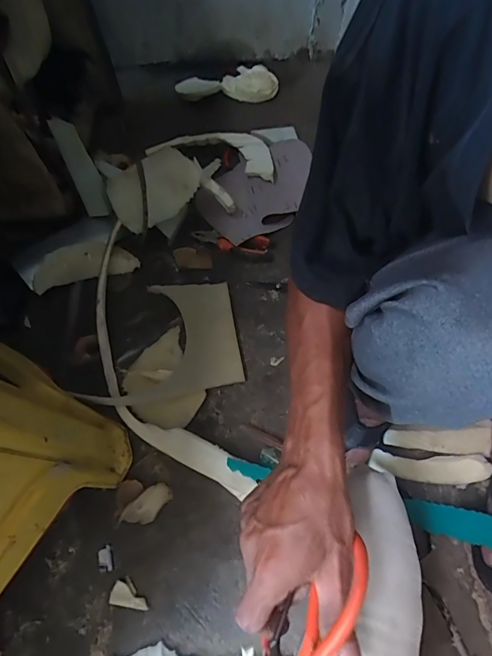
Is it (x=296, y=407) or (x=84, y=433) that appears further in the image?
(x=84, y=433)

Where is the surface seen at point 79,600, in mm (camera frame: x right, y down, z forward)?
(-220, 359, 528)

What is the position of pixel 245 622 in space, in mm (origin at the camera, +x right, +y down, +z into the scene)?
(-1, 217, 295)

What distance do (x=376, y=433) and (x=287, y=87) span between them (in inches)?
36.36

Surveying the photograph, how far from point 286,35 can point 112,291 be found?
0.864 metres

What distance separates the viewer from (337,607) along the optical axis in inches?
11.04

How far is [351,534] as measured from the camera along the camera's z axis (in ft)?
0.979

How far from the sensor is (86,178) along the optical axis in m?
0.701

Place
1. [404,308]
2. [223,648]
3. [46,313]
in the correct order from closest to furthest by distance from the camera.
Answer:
[404,308] → [223,648] → [46,313]

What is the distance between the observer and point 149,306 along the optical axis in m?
0.704

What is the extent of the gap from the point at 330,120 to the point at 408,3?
78 millimetres

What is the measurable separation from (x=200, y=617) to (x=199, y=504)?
13.4 centimetres

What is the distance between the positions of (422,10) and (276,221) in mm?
602

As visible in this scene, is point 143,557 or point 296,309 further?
point 143,557

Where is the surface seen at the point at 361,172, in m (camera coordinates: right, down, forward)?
(0.078, -0.105, 0.271)

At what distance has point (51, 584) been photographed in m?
0.535

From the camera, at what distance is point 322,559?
0.938 ft

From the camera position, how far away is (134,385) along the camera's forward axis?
62.2 cm

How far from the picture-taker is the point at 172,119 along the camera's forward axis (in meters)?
0.856

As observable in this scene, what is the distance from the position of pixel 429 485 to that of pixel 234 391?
319 millimetres

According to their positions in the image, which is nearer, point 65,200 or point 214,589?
point 214,589

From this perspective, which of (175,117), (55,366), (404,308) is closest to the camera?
(404,308)

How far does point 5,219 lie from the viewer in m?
0.717
